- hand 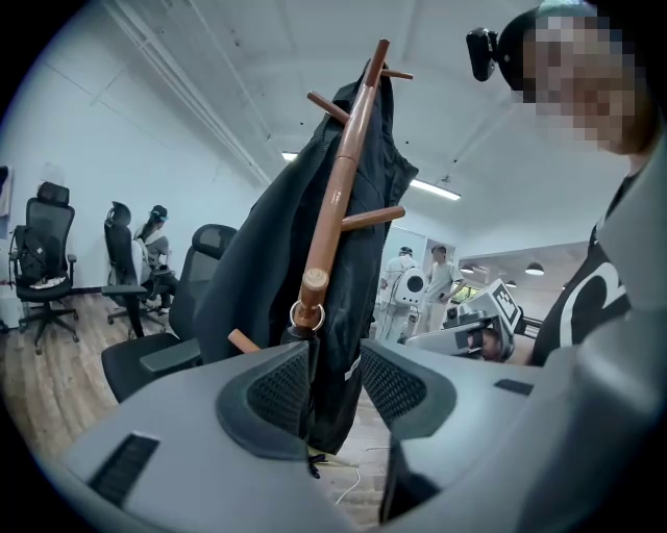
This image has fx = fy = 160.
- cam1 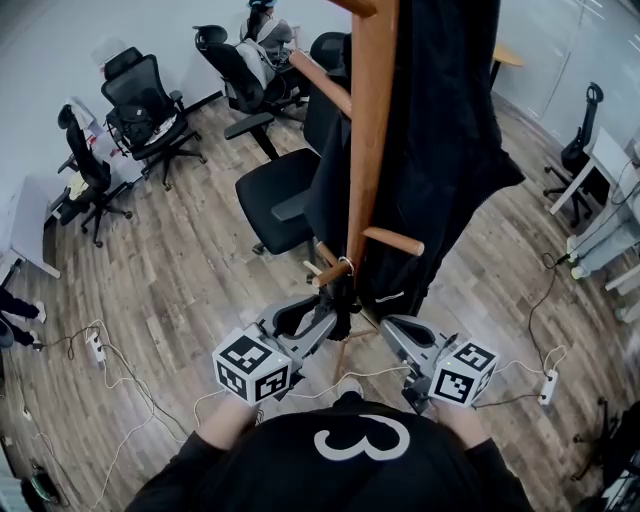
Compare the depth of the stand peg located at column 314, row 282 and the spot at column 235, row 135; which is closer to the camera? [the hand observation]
the stand peg located at column 314, row 282
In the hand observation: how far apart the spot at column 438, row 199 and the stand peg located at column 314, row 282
473.7 cm
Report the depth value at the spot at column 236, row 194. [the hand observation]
301.7 cm
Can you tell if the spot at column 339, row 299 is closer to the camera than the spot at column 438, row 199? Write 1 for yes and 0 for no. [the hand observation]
1
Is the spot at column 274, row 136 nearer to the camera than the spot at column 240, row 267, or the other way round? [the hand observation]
the spot at column 240, row 267
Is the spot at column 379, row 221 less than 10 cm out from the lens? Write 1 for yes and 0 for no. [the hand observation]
0
